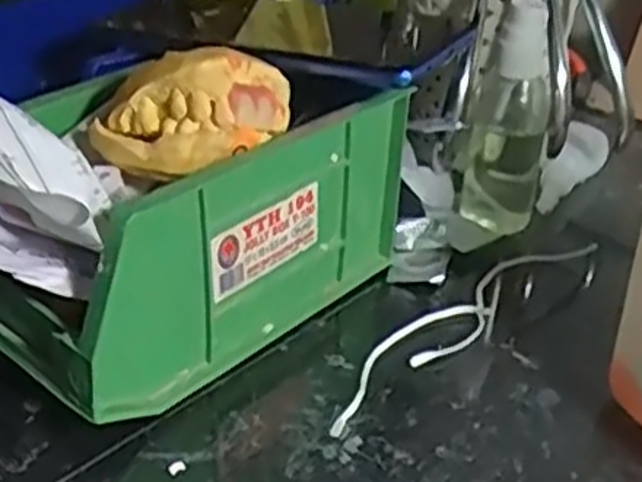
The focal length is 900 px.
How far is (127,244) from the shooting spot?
282 mm

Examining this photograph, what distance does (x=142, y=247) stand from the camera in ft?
0.943

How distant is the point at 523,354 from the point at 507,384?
2.1cm

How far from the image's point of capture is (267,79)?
32.9cm

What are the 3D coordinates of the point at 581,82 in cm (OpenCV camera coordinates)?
(16.2, -9.8, 56.5)

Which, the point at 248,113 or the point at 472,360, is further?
the point at 472,360

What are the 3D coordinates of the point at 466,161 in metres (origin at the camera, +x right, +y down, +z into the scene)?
(0.070, -0.038, 0.436)

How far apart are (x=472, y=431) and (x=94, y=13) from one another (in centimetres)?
30.6

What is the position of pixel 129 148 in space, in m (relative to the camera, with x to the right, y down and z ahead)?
(-0.070, -0.034, 0.327)

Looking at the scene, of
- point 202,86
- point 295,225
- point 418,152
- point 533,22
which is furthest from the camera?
point 418,152

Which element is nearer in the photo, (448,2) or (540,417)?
(540,417)

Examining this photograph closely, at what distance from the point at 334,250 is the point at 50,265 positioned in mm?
124

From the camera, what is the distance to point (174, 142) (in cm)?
31.8

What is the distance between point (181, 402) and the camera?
0.332 meters

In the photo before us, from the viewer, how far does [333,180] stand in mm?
360

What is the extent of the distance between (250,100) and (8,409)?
142mm

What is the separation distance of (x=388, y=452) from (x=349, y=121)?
5.00 inches

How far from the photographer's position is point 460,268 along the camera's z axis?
0.412 meters

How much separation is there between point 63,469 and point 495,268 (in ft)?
0.689

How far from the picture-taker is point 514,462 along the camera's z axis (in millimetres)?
313

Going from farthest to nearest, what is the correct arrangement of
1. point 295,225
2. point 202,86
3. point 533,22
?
point 533,22 > point 295,225 > point 202,86

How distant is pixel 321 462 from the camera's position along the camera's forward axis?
12.18 inches

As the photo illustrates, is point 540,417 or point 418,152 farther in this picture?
point 418,152
